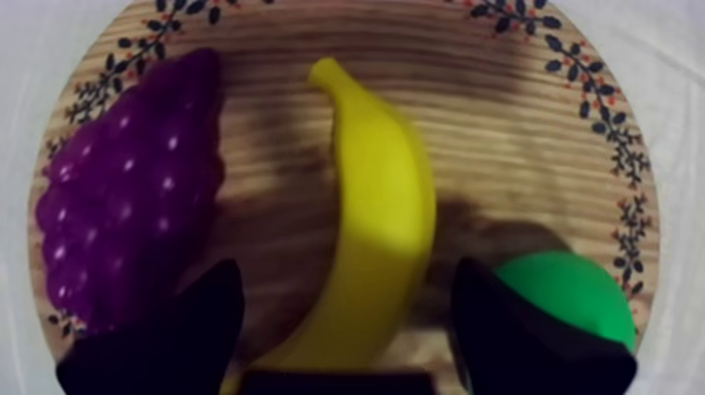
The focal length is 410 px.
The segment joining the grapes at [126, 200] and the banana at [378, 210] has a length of 8.1 centimetres.
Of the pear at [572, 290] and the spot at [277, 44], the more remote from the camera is the spot at [277, 44].
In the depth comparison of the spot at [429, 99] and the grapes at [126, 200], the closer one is the grapes at [126, 200].
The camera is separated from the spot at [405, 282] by 12.9 centimetres.
